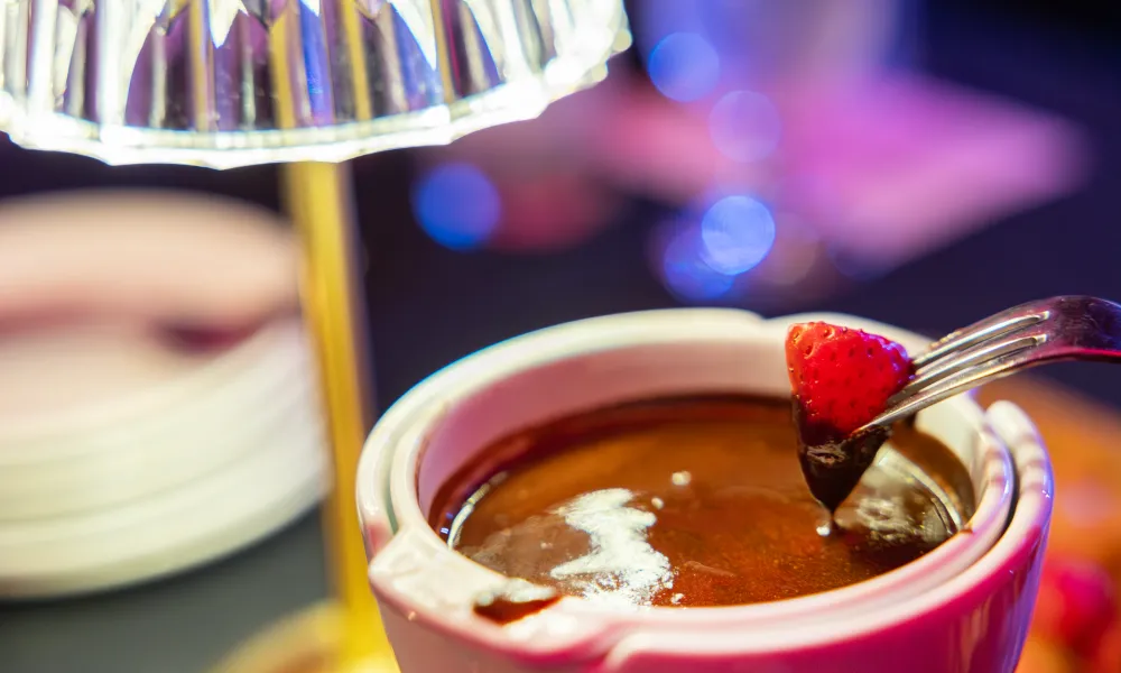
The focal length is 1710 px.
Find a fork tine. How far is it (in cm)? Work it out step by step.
Position in the image: (951, 388)
Opposite edges: (857, 431), (1025, 350)
Span in pixels = √((1025 − 857)² + (431 − 350)²) = 187 px
Real span ≈ 3.1 cm
Distance = focal length × real span ÷ span in pixels = 1710 × 3.1 ÷ 187 = 28.3 cm
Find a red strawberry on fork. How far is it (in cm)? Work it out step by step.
Position in the image: (840, 400)
Opposite edges: (831, 510), (846, 329)
Span in pixels = √((846 − 831)² + (510 − 329)²) = 182 px
Real span ≈ 3.2 cm
Distance = focal length × real span ÷ span in pixels = 1710 × 3.2 ÷ 182 = 30.1 cm
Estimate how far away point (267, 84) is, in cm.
31.7
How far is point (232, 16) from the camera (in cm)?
31.4
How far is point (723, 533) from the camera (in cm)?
30.9
